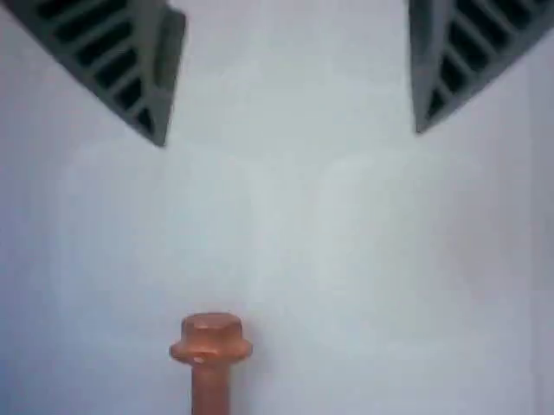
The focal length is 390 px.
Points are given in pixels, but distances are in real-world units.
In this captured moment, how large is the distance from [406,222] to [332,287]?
0.198 ft

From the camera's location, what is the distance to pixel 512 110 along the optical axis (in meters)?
0.245

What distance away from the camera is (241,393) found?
0.769 feet

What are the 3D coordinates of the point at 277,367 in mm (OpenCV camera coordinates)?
(0, 96, 234)

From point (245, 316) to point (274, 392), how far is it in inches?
1.85

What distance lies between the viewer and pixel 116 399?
0.792 feet

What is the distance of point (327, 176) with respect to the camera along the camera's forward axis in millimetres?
250

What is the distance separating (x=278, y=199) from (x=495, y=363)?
0.518 ft

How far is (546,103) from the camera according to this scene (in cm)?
24.3

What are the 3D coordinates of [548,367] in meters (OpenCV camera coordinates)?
(0.154, 0.090, 0.220)

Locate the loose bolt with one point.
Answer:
(210,346)

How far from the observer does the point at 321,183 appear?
0.250 metres

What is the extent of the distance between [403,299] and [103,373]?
19.0cm

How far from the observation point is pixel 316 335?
0.235 m

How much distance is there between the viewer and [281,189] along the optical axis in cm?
25.1
